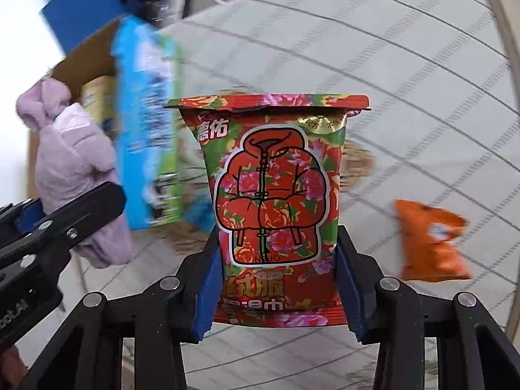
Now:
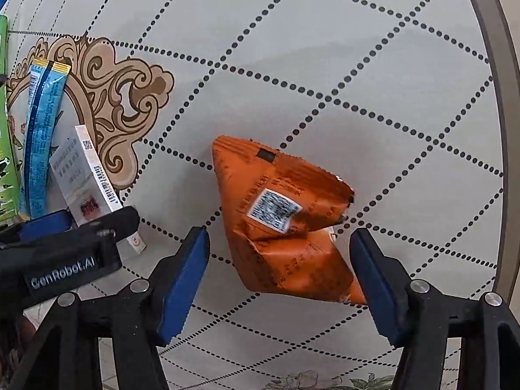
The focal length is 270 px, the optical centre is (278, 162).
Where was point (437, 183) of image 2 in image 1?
[492, 233]
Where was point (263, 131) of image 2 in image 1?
[420, 199]
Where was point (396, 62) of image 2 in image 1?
[483, 173]
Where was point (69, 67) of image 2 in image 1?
hidden
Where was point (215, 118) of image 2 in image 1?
[397, 188]
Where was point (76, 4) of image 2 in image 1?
[290, 78]
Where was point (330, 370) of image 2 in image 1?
hidden
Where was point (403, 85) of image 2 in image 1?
[484, 185]
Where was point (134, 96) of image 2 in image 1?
hidden
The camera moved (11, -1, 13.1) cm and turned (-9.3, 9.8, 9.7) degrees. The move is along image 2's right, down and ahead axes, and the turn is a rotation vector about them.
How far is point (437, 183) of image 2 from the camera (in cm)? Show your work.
Same point in image 1: (492, 233)
Lens distortion: too large to triangulate
Depth by eye ≈ 12.7 cm
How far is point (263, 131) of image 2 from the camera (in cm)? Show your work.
Same point in image 1: (420, 199)
Lens distortion: too large to triangulate
Depth by eye ≈ 13.9 cm
